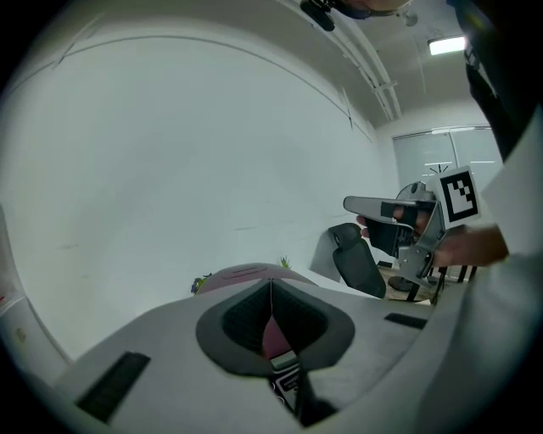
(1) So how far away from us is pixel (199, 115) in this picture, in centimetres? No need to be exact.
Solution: 39 cm.
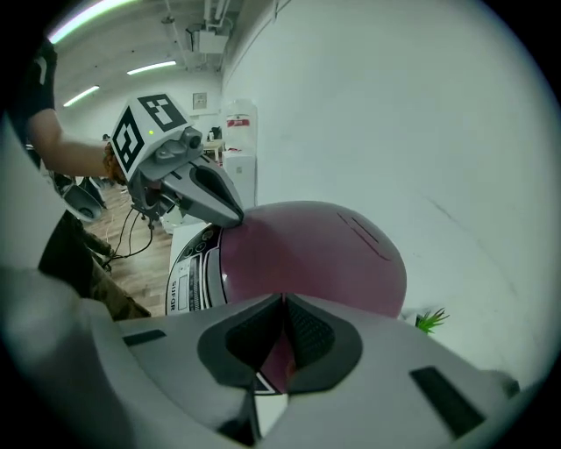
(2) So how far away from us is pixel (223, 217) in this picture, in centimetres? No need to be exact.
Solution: 16 cm.
